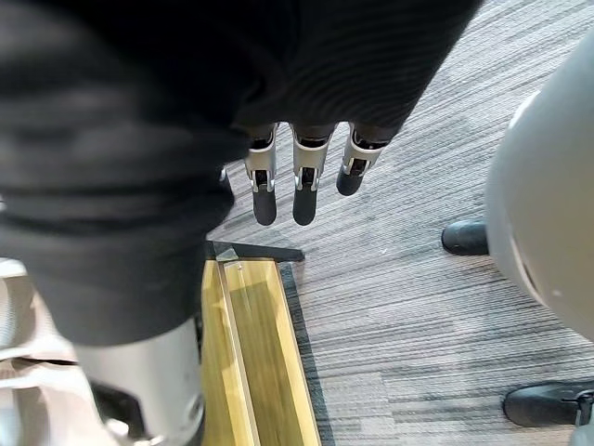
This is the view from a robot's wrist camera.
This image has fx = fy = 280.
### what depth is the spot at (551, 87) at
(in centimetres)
Roughly 13.3 centimetres from the viewpoint.

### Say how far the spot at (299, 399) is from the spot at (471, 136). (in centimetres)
approx 60.0 centimetres

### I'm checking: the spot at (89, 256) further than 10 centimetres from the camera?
no

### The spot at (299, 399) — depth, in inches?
Roughly 21.3 inches.

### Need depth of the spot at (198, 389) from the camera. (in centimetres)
I'd estimate 7.2 centimetres.

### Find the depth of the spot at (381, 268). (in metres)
The spot at (381, 268) sits about 0.585 metres away.

